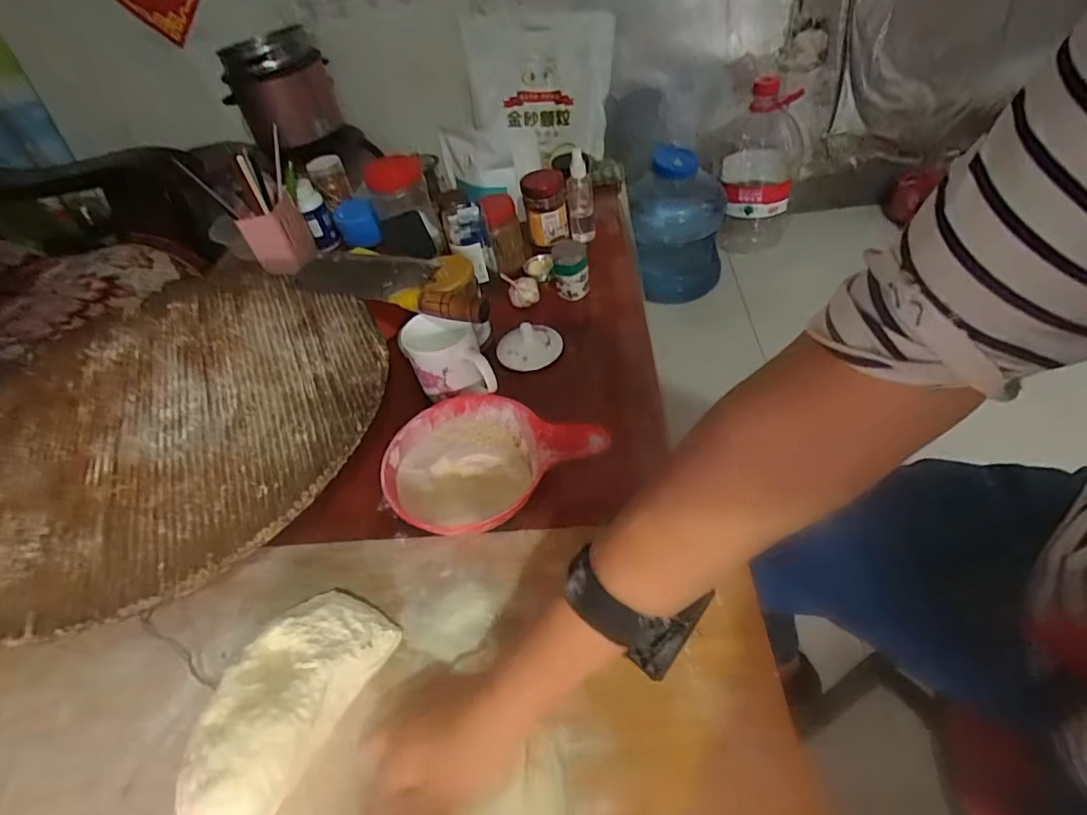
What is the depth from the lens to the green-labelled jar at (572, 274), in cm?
78.5
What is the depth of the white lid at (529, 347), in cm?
72.7
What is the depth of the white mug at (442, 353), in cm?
65.0
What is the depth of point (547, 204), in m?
0.827
